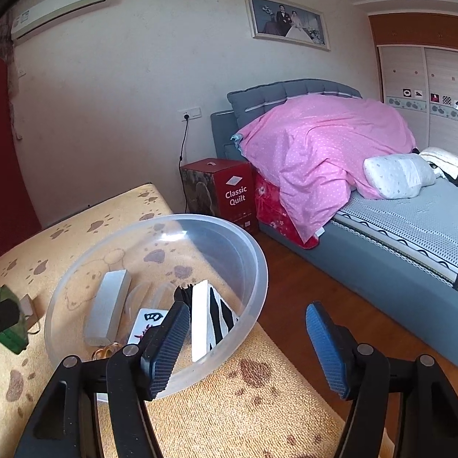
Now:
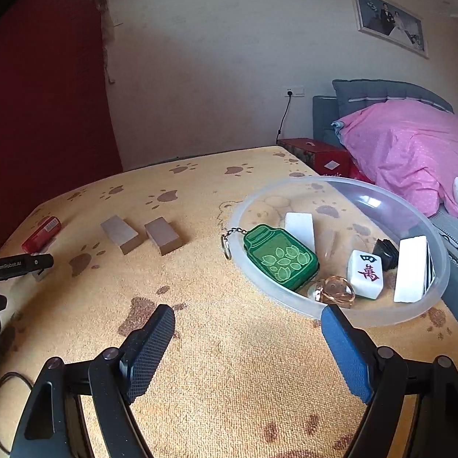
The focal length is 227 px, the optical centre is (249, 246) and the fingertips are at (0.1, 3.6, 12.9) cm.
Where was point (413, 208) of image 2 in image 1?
[242, 233]
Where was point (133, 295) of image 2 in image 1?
[11, 368]
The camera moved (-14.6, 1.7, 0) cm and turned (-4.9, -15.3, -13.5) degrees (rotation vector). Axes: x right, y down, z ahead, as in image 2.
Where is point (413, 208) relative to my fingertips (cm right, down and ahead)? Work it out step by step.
Match in image 1: (242, 233)
Lens distortion: too large to triangulate
Depth by eye ~ 22.2 cm
Right of the camera ~ 20.2 cm
Down from the camera ~ -4.6 cm
Offset = (right, down, depth) - fingertips = (20.2, -4.6, 22.2) - (0.1, 3.6, 12.9) = (20.1, -8.2, 9.3) cm
Is that point where the fingertips would close? no
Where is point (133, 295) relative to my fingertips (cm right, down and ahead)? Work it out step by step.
Match in image 1: (11, 368)
Lens distortion: too large to triangulate
Depth by eye ~ 19.6 cm
Right of the camera ~ -11.2 cm
Down from the camera ~ 4.7 cm
Offset = (right, down, depth) - fingertips = (-11.2, 4.7, 19.6) - (0.1, 3.6, 12.9) = (-11.3, 1.1, 6.7) cm
Is that point where the fingertips would close? no
